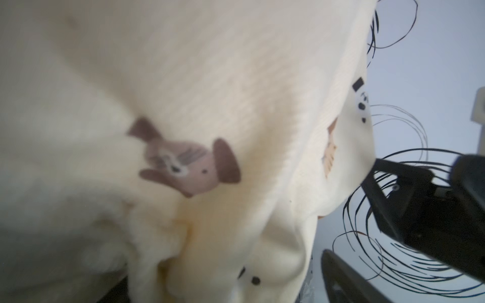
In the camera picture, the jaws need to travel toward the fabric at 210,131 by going up.
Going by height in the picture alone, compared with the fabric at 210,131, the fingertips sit lower.
